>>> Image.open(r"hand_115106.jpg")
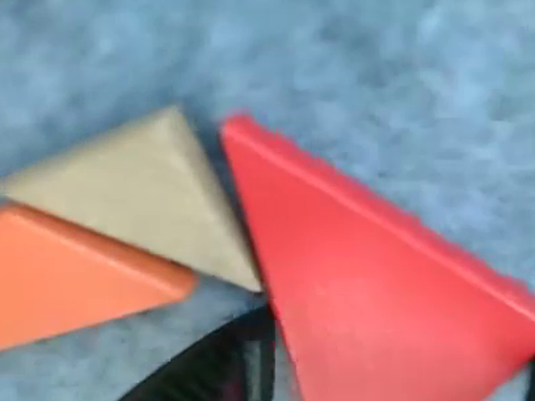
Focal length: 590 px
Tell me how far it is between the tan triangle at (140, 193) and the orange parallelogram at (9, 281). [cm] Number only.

3.3

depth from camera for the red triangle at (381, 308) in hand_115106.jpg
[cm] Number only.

10.2

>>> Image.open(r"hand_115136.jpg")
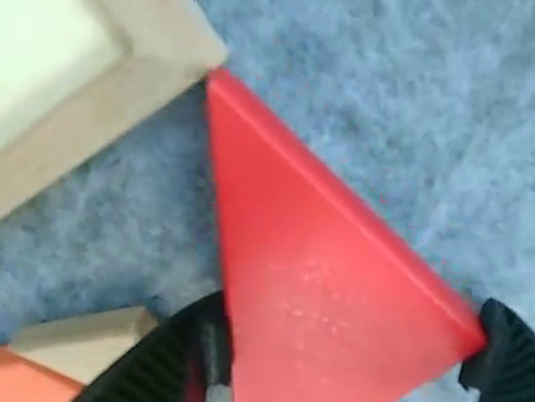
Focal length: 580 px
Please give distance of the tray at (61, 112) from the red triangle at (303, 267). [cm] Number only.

4.9

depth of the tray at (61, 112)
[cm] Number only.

10.0

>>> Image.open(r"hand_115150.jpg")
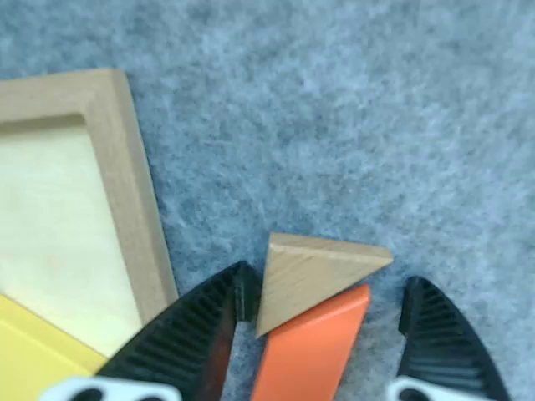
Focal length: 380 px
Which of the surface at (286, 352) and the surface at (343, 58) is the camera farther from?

surface at (286, 352)

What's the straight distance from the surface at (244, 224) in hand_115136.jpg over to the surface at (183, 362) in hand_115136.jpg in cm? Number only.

2.6

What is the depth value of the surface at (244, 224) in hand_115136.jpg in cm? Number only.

9.9

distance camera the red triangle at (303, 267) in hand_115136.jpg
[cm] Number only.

10.2

